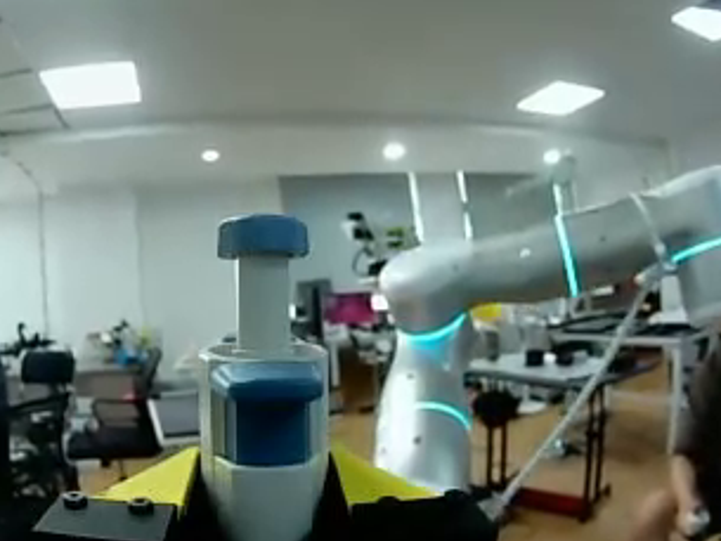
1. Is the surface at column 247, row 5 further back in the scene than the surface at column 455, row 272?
Yes
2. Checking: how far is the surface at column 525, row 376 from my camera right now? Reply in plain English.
The surface at column 525, row 376 appears at a camera distance of 2.30 m.
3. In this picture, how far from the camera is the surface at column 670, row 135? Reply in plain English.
The surface at column 670, row 135 appears at a camera distance of 5.44 m.
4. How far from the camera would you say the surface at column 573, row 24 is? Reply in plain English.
From the viewpoint of this photo, the surface at column 573, row 24 is 2.71 m away.
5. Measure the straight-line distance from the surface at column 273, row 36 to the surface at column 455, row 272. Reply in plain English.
The actual distance between the surface at column 273, row 36 and the surface at column 455, row 272 is close to 2.48 m.
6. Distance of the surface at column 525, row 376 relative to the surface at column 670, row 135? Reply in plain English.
The real-world distance between the surface at column 670, row 135 and the surface at column 525, row 376 is approximately 5.03 m.
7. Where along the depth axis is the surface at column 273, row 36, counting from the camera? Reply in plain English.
The distance between the lens and the surface at column 273, row 36 is 2.61 m.
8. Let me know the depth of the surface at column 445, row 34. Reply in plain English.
Measured from the camera, the surface at column 445, row 34 is 2.82 m away.
